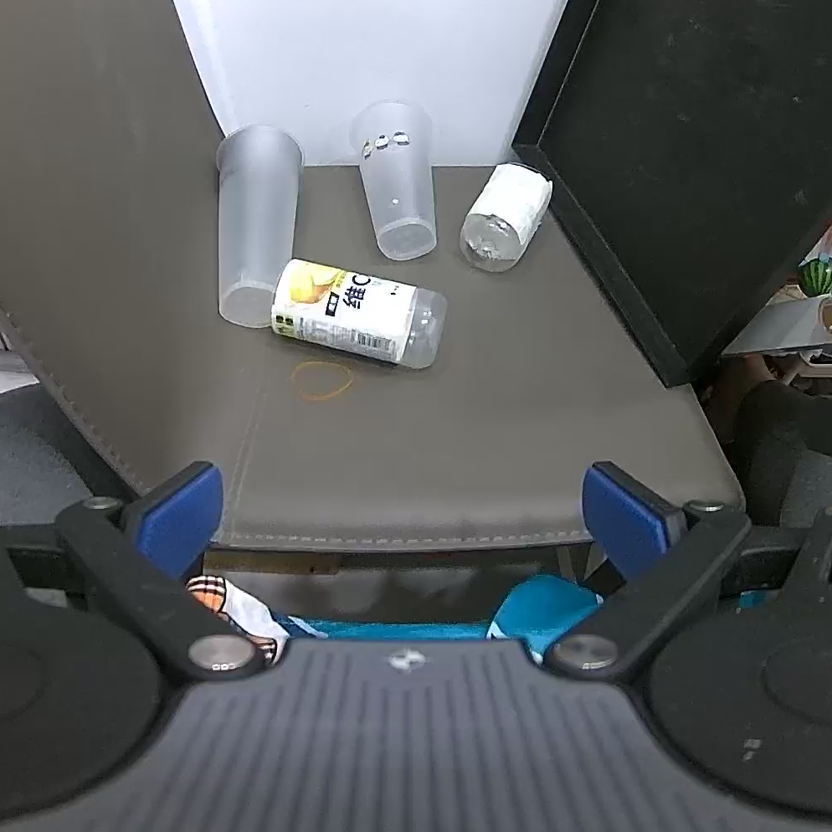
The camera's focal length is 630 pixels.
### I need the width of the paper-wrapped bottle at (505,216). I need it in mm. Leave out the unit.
63

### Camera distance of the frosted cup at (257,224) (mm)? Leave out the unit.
512

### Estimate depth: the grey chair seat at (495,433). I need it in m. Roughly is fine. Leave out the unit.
0.47

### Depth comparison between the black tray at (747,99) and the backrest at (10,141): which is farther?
black tray

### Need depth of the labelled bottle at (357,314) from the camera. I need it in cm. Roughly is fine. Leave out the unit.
47

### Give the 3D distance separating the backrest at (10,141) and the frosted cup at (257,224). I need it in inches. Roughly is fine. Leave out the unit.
11

